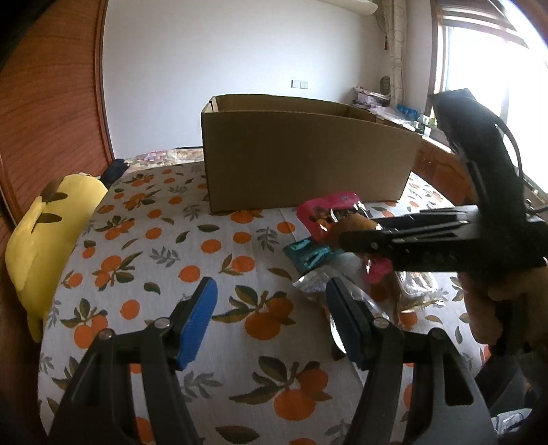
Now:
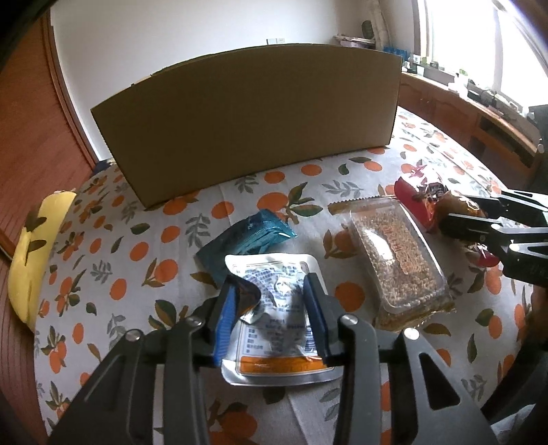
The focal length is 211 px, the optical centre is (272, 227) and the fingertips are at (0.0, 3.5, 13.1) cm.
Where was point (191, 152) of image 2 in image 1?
[270, 179]
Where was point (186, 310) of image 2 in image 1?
[266, 294]
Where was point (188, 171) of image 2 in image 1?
[261, 192]
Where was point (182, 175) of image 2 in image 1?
[255, 194]
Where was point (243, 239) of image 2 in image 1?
[312, 249]
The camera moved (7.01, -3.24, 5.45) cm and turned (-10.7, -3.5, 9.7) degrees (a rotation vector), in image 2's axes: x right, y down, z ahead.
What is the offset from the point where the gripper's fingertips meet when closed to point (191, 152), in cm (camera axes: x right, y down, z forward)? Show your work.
In image 1: (270, 179)
Lens distortion: too large to triangulate
Depth ≈ 16.9 cm
Right of the camera ≈ -7.2 cm
Down from the camera ≈ -6.6 cm
From the fingertips = (right, down, depth) - fingertips = (-7.2, -6.6, 16.9) - (0.0, 3.5, 13.1) = (-7.2, -10.1, 3.8) cm
If I closed now, would that point be between the fingertips? no
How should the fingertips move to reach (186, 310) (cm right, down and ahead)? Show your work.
In image 1: (266, 294)
Lens distortion: too large to triangulate
Depth ≈ 12.3 cm
Right of the camera ≈ -5.7 cm
Down from the camera ≈ 5.6 cm
From the fingertips = (right, down, depth) - fingertips = (-5.7, 5.6, 12.3) - (0.0, 3.5, 13.1) = (-5.7, 2.1, -0.8) cm
If I closed now, would that point be between the fingertips? no
